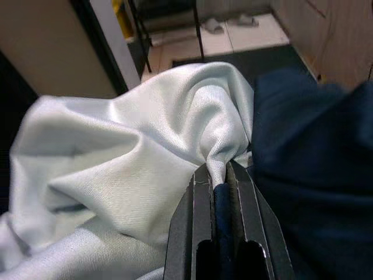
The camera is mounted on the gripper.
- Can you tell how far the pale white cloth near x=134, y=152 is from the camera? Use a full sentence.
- From where the picture was taken, the pale white cloth near x=134, y=152 is about 9.5 centimeters away.
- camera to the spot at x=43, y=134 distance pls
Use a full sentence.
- In camera coordinates, the spot at x=43, y=134 has a depth of 10.9 centimeters.
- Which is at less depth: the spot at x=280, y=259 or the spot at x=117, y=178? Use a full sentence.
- Between the spot at x=280, y=259 and the spot at x=117, y=178, the one more in the foreground is the spot at x=280, y=259.
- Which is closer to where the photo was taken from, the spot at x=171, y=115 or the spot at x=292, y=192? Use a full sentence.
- For the spot at x=171, y=115 versus the spot at x=292, y=192, closer to the camera is the spot at x=292, y=192.
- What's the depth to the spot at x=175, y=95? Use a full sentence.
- The range from the camera to the spot at x=175, y=95 is 11.7 centimeters.
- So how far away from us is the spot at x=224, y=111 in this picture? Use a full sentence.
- The distance between the lens and the spot at x=224, y=111 is 10.8 centimeters.
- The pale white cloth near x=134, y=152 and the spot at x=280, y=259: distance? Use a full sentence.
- The direct distance between the pale white cloth near x=134, y=152 and the spot at x=280, y=259 works out to 6.2 centimeters.
